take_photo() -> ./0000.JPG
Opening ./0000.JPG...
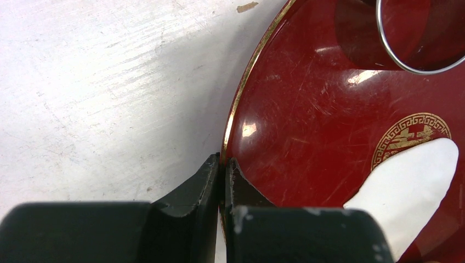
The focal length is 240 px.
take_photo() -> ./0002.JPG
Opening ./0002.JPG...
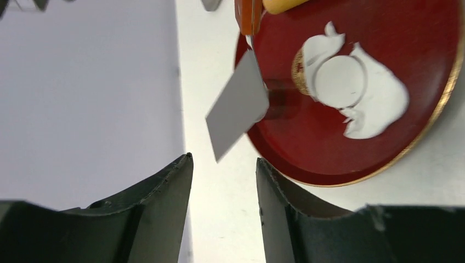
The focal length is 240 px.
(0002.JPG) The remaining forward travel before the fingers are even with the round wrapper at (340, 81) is 5.6 inches.
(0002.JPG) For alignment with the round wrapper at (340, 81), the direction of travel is right.
